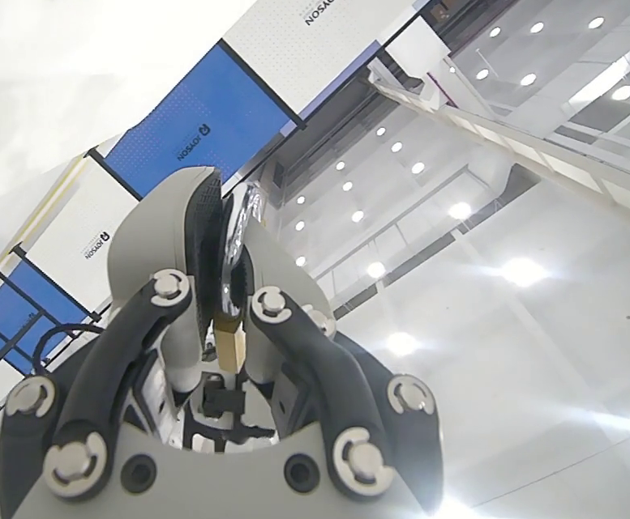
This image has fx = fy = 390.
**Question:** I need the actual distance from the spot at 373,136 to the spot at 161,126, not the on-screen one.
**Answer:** Looks like 10.19 metres.

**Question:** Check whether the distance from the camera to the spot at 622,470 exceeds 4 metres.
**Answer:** yes

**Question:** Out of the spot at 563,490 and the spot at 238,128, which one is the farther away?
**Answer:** the spot at 563,490

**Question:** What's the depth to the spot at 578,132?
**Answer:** 9.01 metres.

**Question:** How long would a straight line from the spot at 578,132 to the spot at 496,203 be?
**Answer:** Best guess: 2.27 metres.

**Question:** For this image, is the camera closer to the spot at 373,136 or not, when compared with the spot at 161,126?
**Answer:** no

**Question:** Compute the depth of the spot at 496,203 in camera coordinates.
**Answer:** Somewhere near 10.40 metres.

